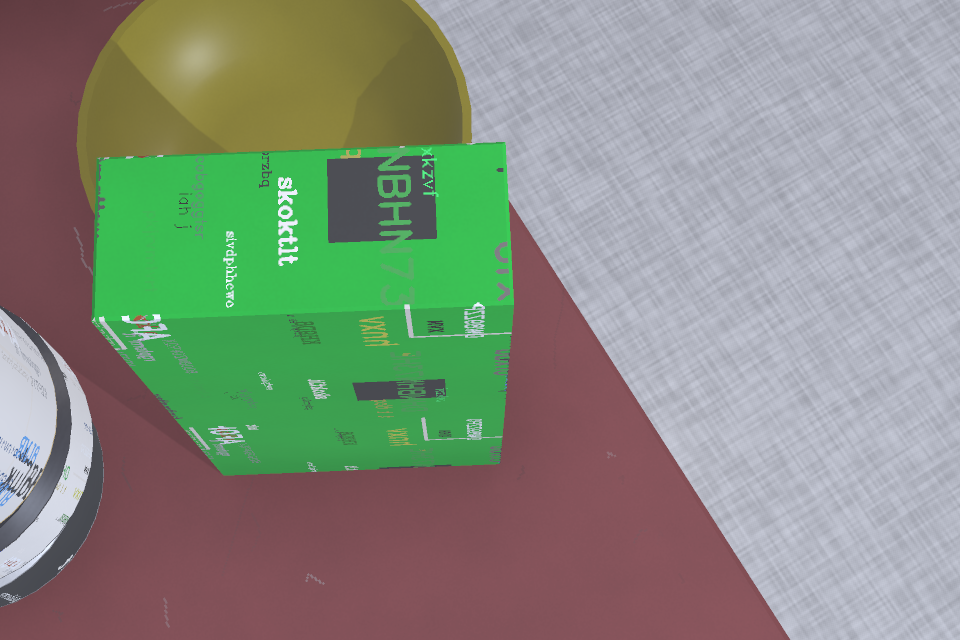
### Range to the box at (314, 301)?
Maybe 324 millimetres.

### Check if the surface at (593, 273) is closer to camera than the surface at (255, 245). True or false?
False

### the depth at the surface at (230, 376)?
It's about 373 millimetres away.

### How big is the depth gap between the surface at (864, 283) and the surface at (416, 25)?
It's 994 millimetres farther away.

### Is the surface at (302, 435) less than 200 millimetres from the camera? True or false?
False

